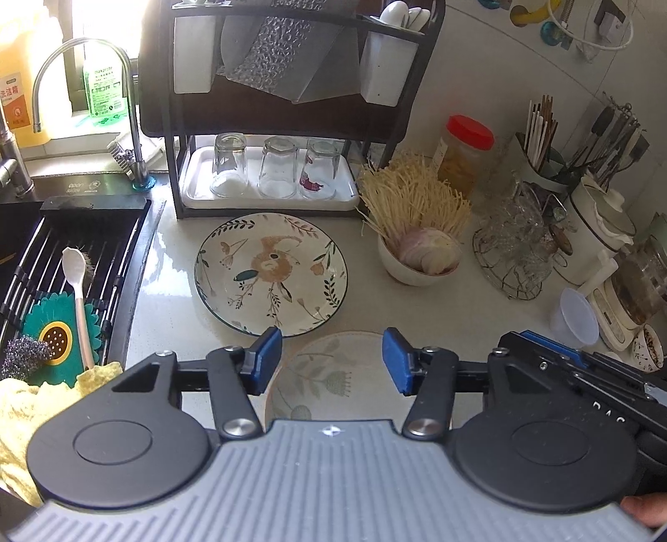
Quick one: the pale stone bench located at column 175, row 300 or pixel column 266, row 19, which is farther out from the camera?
the pale stone bench located at column 175, row 300

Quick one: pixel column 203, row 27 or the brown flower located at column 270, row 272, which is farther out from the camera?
the brown flower located at column 270, row 272

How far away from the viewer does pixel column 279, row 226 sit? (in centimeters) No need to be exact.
approximately 42 centimeters

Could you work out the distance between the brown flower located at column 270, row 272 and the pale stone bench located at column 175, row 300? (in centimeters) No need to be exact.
approximately 12 centimeters

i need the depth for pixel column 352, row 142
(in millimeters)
approximately 510 millimeters

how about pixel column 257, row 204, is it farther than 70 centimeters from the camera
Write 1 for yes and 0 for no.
0

